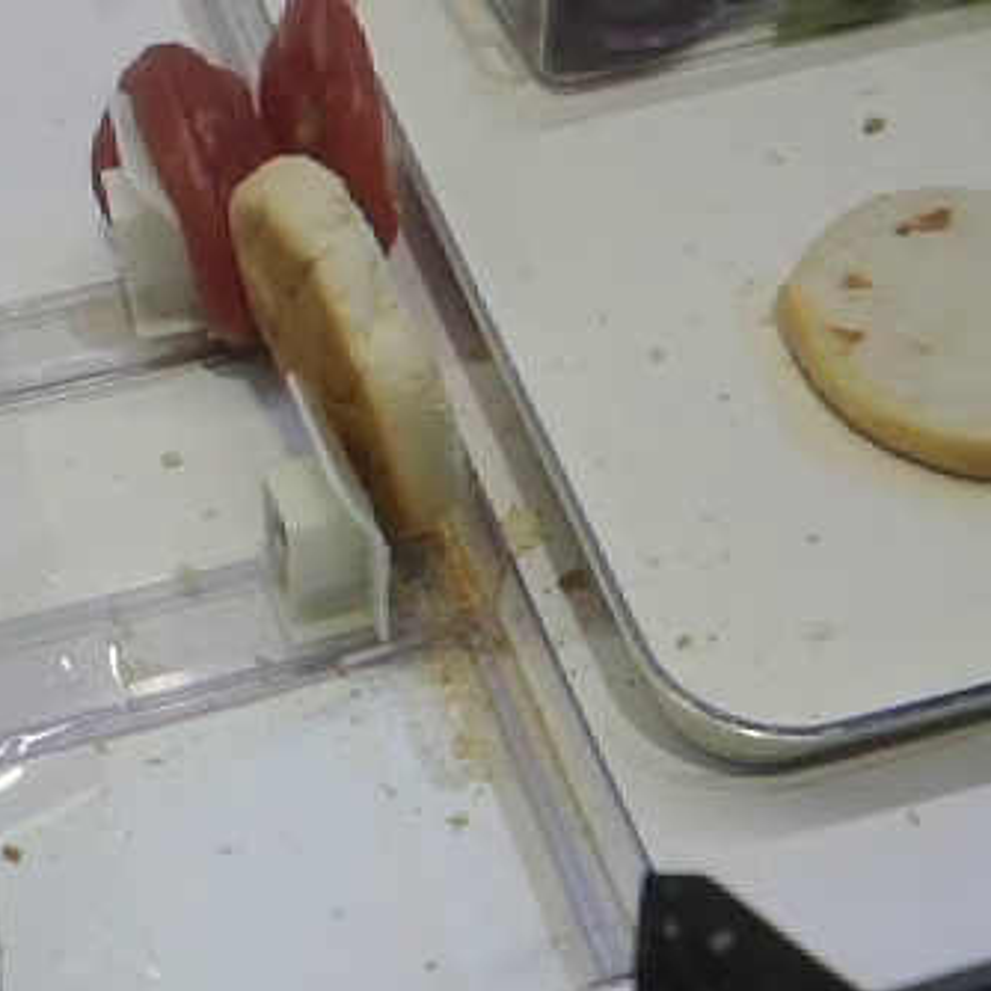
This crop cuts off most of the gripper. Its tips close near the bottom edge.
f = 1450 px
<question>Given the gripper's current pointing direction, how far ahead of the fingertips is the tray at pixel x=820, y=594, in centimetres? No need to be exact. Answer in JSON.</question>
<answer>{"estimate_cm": 20}</answer>
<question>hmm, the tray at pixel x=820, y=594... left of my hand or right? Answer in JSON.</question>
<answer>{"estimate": "right"}</answer>
